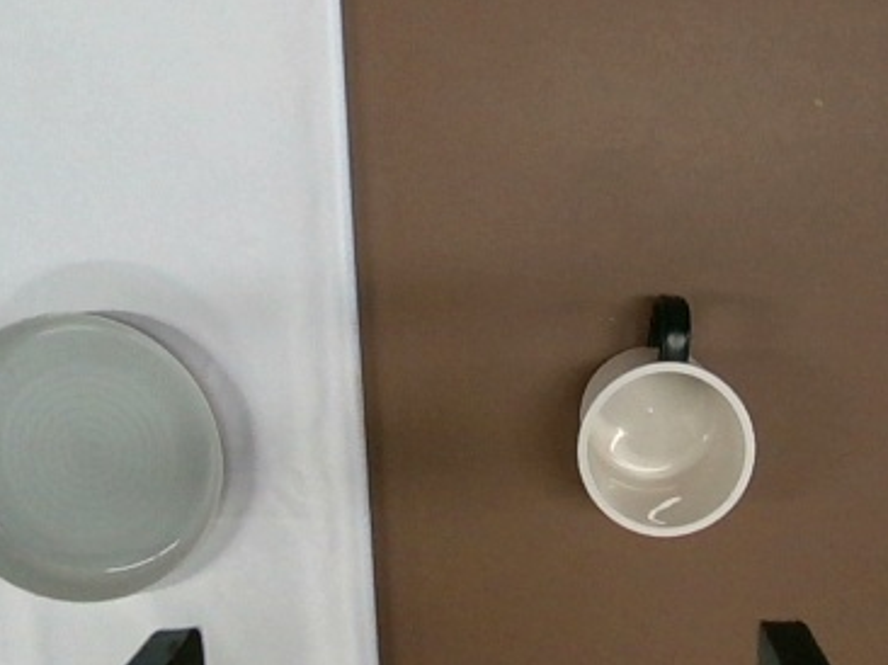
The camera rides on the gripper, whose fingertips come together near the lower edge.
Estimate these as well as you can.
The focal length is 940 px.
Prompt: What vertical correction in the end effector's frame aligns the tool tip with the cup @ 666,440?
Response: You'd move 76 mm down.

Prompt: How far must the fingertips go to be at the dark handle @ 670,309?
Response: Close to 397 mm.

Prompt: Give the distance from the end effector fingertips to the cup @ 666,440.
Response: 429 mm away.

